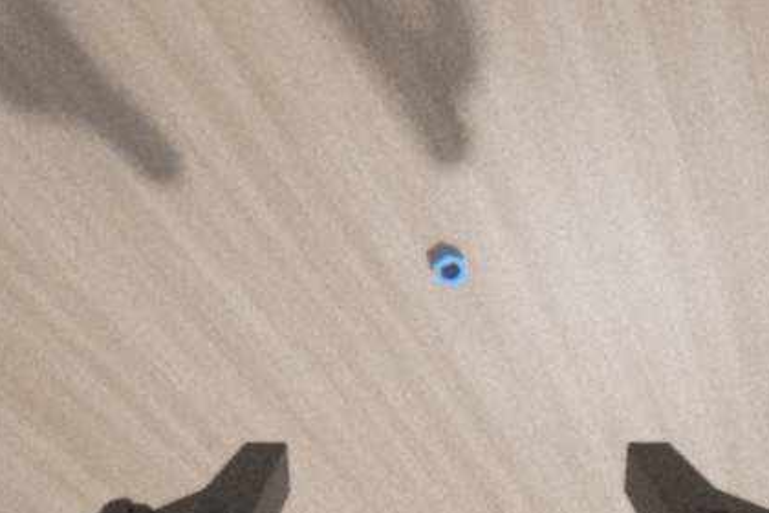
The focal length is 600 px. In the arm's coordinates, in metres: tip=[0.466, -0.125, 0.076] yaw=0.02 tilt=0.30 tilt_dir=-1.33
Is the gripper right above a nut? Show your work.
Nut: at (456, 273)
Where the gripper would land: (434, 285)
Error right in the image ≈ 0.007 m
Error up in the image ≈ 0.005 m
Image right, in the arm's axes = (cos(yaw), sin(yaw)) = (cos(0.02), sin(0.02)) = (1.000, 0.020)
Image up, in the arm's axes = (-sin(yaw), cos(yaw)) = (-0.020, 1.000)
Move = error right × image right + error up × image up = 0.007 × (1.000, 0.020) + 0.005 × (-0.020, 1.000) = (0.007, 0.005) m
Goal = tip + move = (0.466, -0.125) + (0.007, 0.005) = (0.473, -0.120) m
Length of the move = √(0.007² + 0.005²) = 0.009 m
Lined up (within 0.02 m)? 0.009 < 0.02, so yes
